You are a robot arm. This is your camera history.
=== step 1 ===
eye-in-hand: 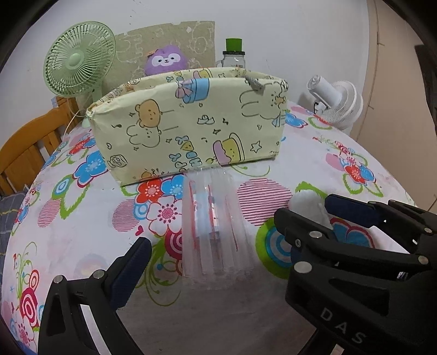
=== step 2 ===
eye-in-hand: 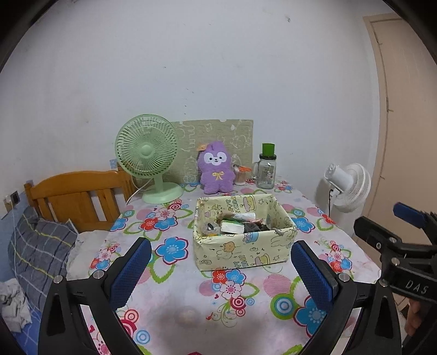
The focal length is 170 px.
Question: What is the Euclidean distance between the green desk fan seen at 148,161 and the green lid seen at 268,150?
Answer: 44.5 cm

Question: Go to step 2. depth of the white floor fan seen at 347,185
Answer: 70.3 cm

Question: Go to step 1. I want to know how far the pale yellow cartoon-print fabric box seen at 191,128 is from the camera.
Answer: 14.2 cm

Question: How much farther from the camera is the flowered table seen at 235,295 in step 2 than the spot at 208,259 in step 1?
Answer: 17.3 cm

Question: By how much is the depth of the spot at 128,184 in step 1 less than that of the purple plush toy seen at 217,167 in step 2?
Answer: 48.0 cm

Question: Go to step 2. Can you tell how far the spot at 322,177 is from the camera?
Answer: 88.4 cm

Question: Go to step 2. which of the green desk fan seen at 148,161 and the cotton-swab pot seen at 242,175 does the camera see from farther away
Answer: the cotton-swab pot

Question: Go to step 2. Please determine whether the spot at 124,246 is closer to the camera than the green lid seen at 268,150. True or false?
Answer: true

